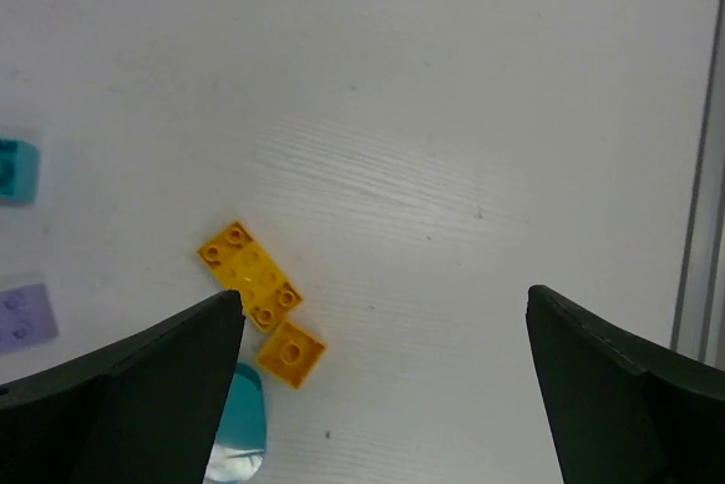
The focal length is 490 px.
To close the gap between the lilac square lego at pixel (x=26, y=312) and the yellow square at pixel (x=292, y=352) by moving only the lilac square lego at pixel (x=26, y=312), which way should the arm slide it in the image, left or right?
Right.
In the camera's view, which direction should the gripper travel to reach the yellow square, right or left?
Left.
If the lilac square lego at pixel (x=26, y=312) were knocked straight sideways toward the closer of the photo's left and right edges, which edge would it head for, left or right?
Left.
